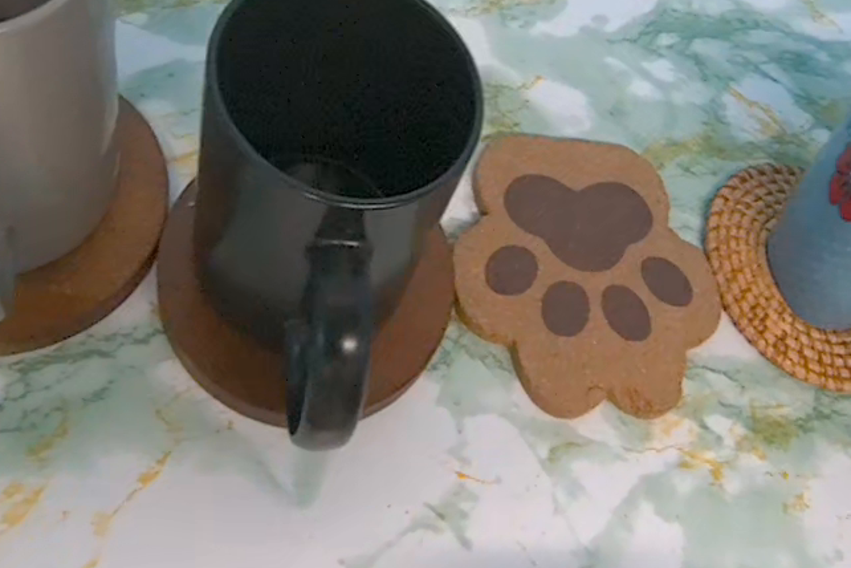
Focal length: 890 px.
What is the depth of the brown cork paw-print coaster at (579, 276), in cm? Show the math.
True size ≈ 11.8 cm
Edges: (586, 141), (586, 413)
Size in pixels = 413 - 141 = 272 px
Distance = focal length × true size / size in pixels = 890 × 11.8 / 272 = 38.6 cm
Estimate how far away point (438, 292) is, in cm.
33.9
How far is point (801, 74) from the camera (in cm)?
48.3
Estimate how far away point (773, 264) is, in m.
0.395
